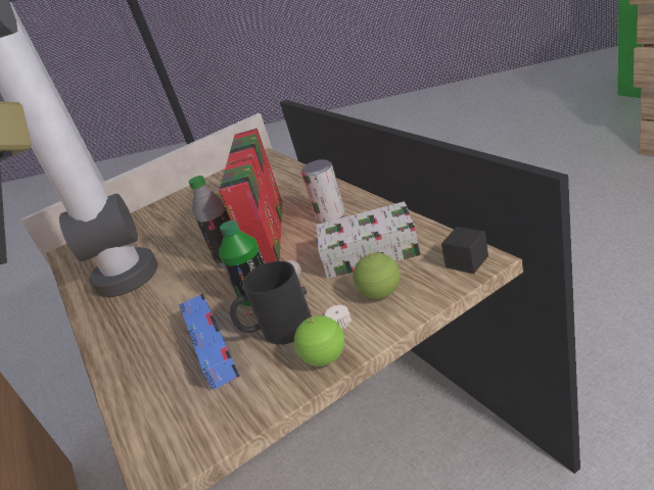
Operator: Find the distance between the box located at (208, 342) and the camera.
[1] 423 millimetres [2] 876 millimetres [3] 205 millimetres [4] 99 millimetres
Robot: 2
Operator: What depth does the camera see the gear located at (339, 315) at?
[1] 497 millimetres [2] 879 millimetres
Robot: 2
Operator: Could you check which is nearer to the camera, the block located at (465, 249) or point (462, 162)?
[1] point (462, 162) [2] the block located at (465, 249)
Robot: 2
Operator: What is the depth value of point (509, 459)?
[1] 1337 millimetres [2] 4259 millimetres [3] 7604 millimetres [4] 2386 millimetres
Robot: 1
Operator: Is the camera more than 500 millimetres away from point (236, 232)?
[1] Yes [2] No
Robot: 1
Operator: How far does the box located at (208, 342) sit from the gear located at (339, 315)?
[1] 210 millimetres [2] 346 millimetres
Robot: 1
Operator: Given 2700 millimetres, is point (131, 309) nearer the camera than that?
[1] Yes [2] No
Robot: 1
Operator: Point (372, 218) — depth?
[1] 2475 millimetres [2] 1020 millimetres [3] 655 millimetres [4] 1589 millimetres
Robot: 2
